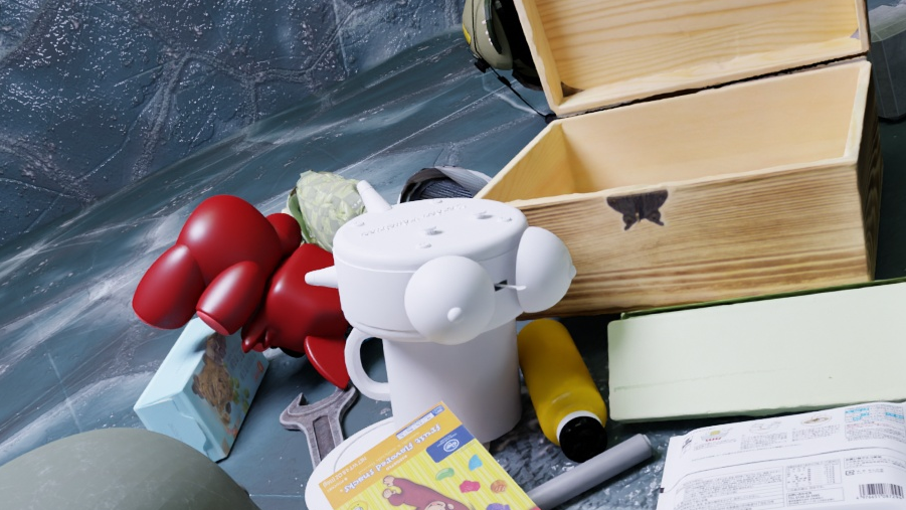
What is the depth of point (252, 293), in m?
0.77
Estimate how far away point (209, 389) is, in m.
0.82
